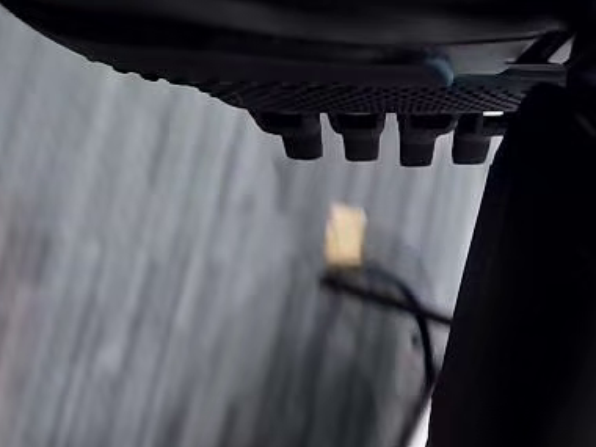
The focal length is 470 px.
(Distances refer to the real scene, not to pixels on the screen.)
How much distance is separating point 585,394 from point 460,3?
0.04m

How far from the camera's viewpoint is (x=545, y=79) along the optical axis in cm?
6.0

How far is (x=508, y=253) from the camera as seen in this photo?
5.5 centimetres

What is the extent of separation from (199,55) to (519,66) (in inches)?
1.63

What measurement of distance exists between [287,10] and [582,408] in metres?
0.06

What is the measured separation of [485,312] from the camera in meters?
0.06

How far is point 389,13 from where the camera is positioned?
48mm

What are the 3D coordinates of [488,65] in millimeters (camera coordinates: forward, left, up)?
(56, -24, 20)

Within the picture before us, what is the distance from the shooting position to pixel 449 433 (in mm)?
69

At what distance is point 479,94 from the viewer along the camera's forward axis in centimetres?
6.8

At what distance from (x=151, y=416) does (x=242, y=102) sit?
842mm

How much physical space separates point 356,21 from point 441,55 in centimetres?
1.2

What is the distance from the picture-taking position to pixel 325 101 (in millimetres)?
79

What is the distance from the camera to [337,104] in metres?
0.08

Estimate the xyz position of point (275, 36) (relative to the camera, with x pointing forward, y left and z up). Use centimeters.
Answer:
(5.5, 0.3, 2.2)

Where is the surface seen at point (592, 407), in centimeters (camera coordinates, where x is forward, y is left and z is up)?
(4.8, -3.2, -2.1)

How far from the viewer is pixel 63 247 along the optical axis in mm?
715
